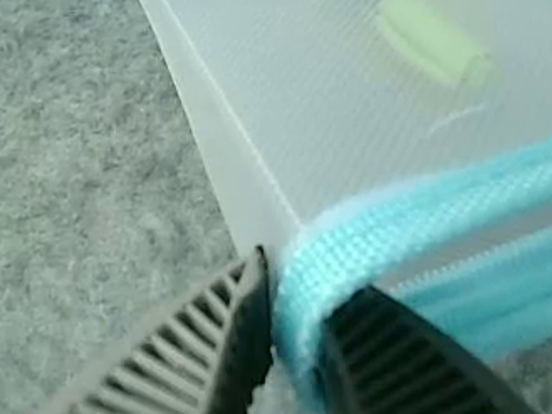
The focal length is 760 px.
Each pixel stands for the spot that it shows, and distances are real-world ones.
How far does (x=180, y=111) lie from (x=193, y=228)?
4.2 centimetres

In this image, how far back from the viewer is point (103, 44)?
0.25 meters

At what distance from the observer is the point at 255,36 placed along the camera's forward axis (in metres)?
0.19

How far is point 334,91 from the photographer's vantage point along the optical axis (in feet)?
0.56

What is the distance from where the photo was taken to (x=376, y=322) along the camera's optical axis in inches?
4.36

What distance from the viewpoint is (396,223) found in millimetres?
117

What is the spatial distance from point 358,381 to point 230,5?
12.9 cm

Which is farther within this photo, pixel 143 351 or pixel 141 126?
pixel 141 126

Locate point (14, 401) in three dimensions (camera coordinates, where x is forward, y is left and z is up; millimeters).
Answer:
(202, 64, -48)

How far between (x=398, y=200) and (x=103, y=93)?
0.485 ft

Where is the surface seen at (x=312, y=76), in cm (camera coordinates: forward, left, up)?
(17.7, -0.9, 3.1)

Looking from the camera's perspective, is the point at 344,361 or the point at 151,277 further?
the point at 151,277

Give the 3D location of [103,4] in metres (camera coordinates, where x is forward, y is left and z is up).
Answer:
(0.261, 0.059, 0.069)

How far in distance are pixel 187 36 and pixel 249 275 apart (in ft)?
0.30

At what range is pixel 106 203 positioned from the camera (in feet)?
0.73

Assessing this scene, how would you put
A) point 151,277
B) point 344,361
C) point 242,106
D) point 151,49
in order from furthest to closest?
point 151,49, point 151,277, point 242,106, point 344,361

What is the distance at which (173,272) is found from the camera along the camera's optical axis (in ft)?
0.69

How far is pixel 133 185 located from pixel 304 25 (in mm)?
71

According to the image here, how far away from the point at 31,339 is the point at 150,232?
40 mm

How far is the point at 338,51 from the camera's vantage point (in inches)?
7.20

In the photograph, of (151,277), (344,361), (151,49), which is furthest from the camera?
(151,49)

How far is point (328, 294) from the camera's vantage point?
0.12 metres
